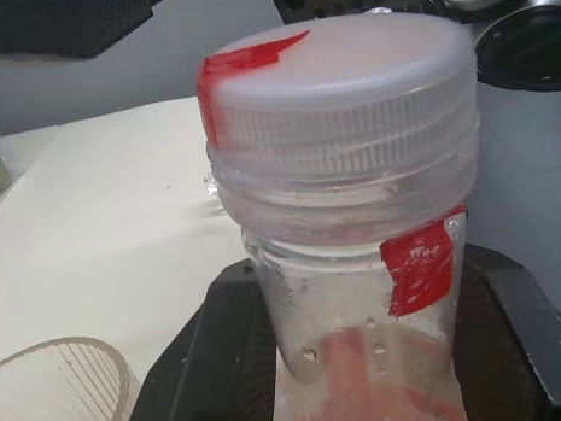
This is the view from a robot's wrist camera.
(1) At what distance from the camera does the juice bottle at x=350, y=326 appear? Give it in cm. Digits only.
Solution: 7.0
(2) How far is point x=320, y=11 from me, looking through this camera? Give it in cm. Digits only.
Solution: 12.7
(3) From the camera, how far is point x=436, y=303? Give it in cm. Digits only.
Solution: 6.8
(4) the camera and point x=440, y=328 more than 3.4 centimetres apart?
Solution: Yep
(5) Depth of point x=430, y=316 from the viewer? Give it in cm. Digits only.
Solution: 6.9
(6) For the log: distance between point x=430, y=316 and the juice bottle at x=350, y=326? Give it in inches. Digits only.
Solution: 0.5
